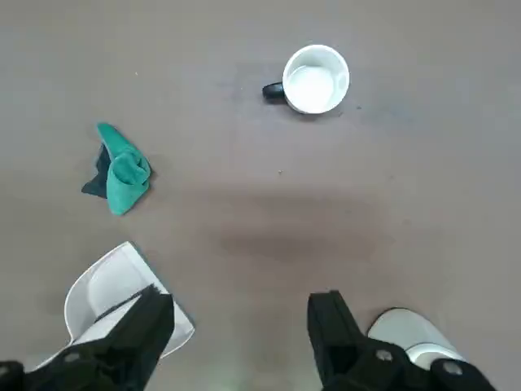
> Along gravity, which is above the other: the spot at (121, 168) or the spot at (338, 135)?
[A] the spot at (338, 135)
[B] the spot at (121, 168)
[B] the spot at (121, 168)
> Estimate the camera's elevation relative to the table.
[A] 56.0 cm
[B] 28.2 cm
[A] 56.0 cm
